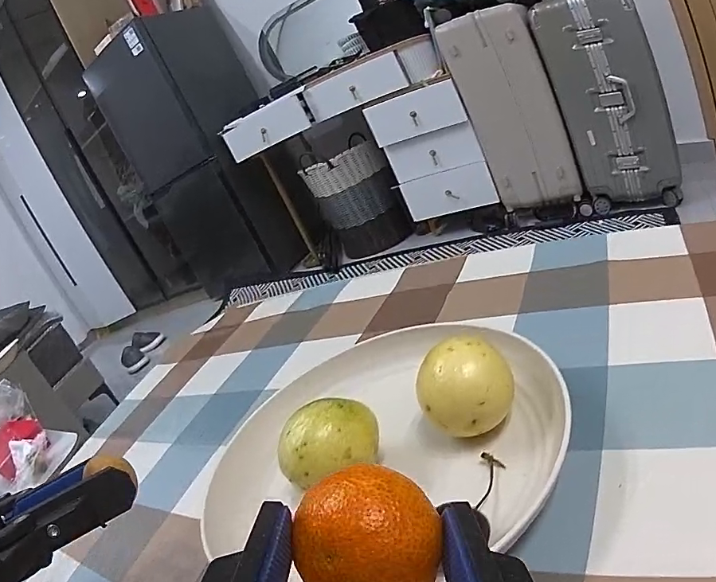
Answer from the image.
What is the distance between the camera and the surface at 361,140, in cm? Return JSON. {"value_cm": 227.2}
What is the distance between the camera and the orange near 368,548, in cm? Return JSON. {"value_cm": 10.7}
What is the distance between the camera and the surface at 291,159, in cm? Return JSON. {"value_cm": 239.3}
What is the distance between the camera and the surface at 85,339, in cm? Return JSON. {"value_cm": 360.5}
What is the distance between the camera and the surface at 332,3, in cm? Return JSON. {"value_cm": 216.8}
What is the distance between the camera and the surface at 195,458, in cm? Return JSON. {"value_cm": 36.7}
